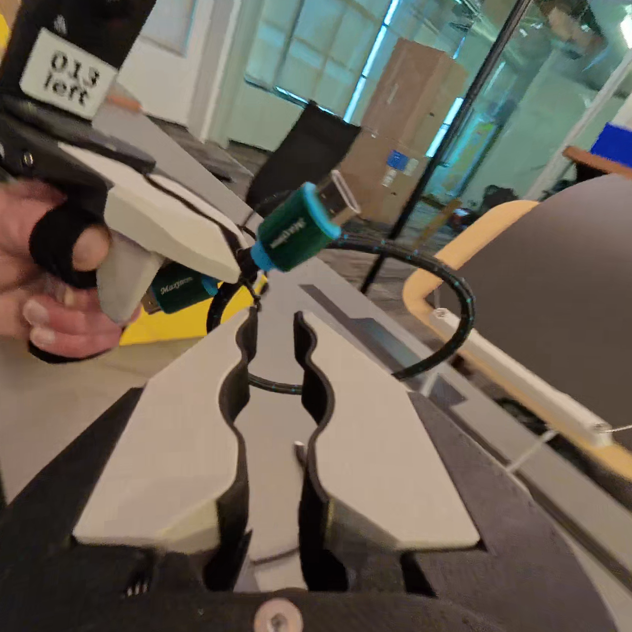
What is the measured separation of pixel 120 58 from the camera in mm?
211

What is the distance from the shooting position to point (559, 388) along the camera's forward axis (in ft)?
1.445

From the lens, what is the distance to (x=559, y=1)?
170.98 inches

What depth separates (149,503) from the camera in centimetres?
6.3

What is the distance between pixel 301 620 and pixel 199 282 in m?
0.134

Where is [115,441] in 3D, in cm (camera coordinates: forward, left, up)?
(7.4, 4.1, -2.6)

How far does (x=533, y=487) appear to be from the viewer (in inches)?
23.27

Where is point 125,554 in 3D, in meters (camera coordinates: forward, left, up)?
(0.055, 0.030, -0.037)

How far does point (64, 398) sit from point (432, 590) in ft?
1.376

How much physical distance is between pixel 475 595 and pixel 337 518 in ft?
0.073

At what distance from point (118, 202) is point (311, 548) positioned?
1.103ft

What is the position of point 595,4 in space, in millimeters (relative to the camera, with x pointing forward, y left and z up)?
(3926, -2304, 2584)

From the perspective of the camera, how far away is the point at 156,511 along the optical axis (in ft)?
0.202

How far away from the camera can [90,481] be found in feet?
0.214

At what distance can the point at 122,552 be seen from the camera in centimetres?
5.5

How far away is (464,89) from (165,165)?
3864mm

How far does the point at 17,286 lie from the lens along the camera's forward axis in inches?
7.78
